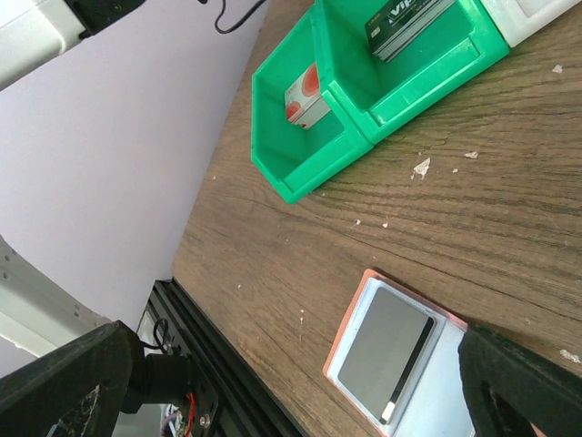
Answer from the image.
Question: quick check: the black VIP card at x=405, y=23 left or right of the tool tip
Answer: right

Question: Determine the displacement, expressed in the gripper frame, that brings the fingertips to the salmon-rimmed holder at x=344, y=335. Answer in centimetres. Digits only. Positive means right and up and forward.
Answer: 4.3, -14.7, 16.1

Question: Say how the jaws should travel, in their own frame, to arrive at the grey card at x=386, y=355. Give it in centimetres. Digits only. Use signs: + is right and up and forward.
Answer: 7.0, -13.4, 12.7

